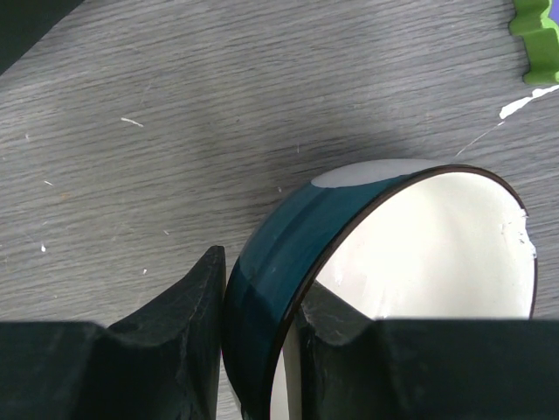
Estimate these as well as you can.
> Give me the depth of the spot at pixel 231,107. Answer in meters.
0.159 meters
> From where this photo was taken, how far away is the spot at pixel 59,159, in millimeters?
163 millimeters
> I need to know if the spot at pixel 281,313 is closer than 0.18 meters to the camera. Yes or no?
yes
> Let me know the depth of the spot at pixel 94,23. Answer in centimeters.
14.8 centimeters
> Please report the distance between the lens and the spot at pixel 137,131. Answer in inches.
6.3 inches
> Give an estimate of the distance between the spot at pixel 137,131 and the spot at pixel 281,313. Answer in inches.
4.2 inches
